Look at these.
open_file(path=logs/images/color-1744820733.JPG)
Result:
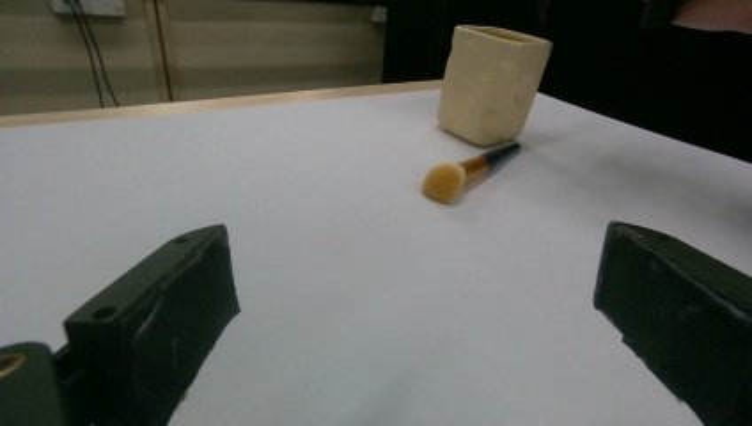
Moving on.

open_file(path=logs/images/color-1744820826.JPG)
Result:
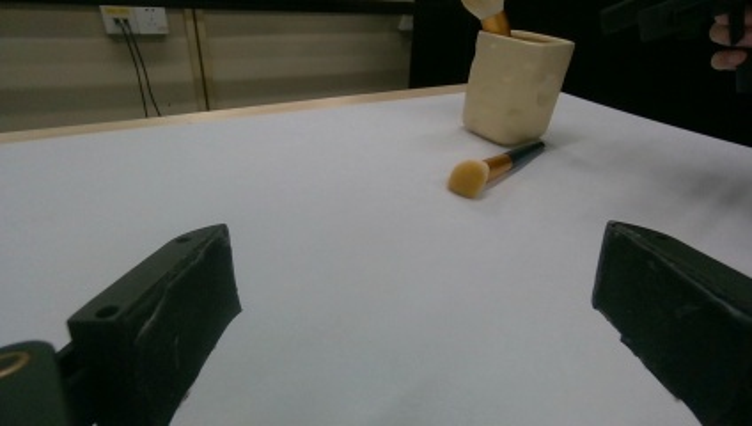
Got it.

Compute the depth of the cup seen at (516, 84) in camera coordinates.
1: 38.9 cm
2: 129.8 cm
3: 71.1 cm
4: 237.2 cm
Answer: 1: 38.9 cm
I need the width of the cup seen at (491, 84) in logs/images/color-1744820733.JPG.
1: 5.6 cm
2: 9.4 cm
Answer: 2: 9.4 cm
